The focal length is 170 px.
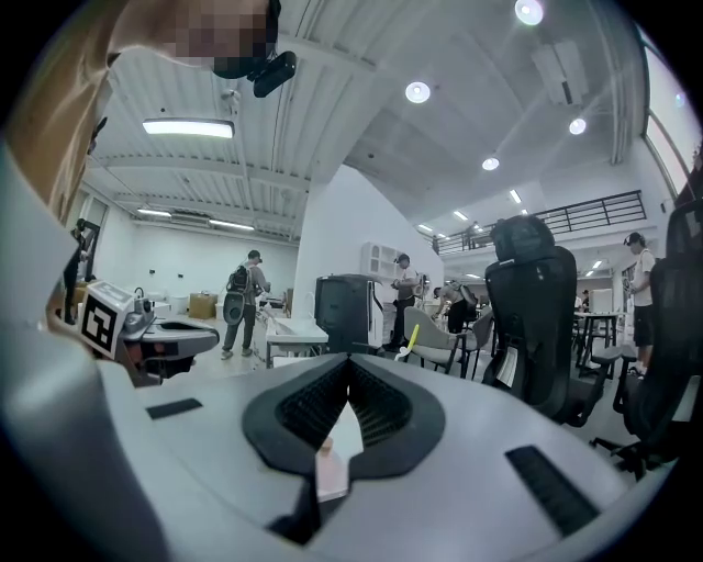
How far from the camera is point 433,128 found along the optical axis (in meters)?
3.215

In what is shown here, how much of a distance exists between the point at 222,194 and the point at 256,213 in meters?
0.853

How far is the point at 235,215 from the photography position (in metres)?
3.289

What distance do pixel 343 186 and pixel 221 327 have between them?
406.1 cm

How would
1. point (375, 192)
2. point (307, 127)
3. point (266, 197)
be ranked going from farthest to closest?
point (375, 192), point (266, 197), point (307, 127)

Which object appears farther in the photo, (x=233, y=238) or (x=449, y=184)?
(x=449, y=184)

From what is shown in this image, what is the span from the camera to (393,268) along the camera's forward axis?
3237 millimetres

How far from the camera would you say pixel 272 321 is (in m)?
1.484

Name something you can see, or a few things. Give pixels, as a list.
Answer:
- bottle (326, 467)

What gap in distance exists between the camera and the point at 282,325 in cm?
144.3

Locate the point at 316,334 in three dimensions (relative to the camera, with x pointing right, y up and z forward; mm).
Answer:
(-281, -472, 1285)

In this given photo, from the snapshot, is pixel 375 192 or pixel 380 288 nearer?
pixel 380 288

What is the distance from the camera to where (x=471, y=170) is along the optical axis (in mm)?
4032

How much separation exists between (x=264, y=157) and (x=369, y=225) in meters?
2.134

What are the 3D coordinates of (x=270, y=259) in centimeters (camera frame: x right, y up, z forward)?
(-225.6, 45.5, 435.5)

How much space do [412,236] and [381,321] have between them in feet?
8.420

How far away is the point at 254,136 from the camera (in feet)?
4.789

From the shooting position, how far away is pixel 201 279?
362.7cm
